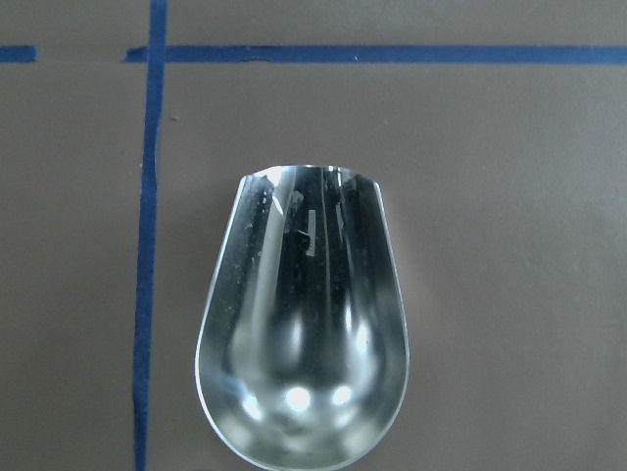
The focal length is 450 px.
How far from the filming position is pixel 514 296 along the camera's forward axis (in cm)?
24.7

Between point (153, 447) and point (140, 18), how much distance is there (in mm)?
246

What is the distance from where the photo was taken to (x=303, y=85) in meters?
0.255

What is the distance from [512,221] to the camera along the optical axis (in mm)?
248

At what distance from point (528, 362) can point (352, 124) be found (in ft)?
0.532

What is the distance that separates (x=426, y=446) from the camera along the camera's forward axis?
248 mm

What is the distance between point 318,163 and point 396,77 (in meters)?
0.064

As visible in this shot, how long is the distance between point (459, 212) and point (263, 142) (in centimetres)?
11.6

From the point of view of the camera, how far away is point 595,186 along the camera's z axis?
0.807 ft

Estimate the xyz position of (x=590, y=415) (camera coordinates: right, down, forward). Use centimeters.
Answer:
(14.9, 9.8, 24.4)

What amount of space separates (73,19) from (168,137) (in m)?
0.091

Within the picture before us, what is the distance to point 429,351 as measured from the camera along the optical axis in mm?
249

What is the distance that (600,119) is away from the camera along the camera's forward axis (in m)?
0.246

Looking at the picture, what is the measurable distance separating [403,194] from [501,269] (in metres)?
0.067

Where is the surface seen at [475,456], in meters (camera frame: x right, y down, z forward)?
(0.088, 0.121, 0.246)

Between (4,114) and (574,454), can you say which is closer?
(574,454)

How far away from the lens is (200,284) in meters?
0.256

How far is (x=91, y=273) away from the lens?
0.260 meters

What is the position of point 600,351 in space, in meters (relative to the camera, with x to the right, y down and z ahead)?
(0.154, 0.064, 0.244)
